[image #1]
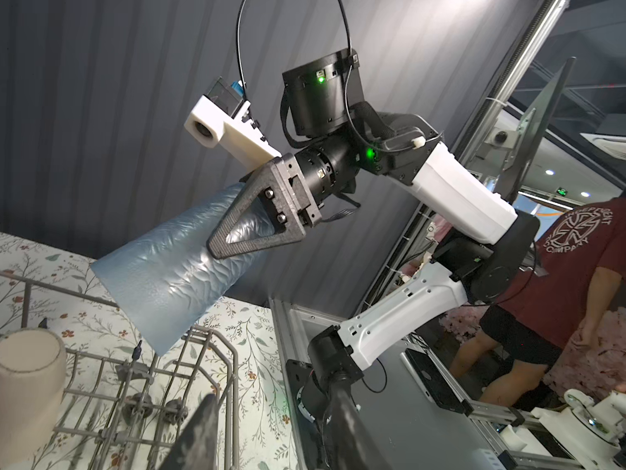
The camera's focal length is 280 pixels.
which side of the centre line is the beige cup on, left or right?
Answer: left
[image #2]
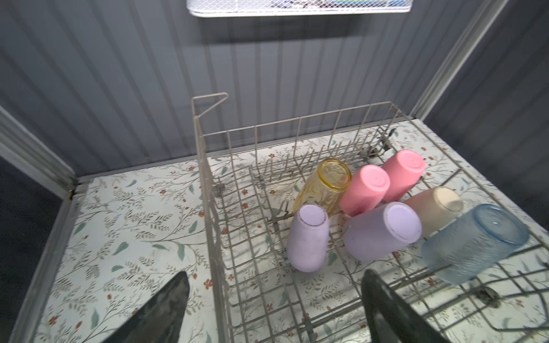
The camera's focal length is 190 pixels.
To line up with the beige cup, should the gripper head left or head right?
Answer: right
